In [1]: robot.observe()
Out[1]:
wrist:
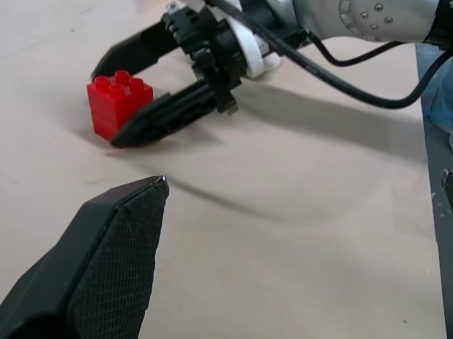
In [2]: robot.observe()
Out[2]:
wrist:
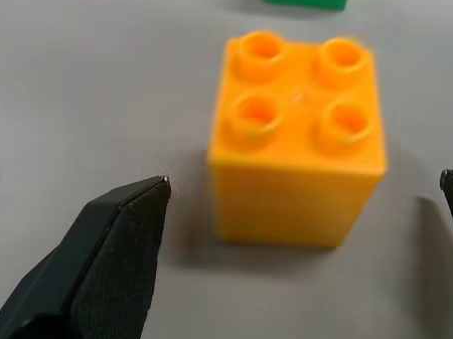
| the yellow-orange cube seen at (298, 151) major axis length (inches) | 1.8 |
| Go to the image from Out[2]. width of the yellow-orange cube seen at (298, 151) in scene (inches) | 1.3 |
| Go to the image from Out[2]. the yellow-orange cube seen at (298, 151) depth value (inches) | 2.8 |
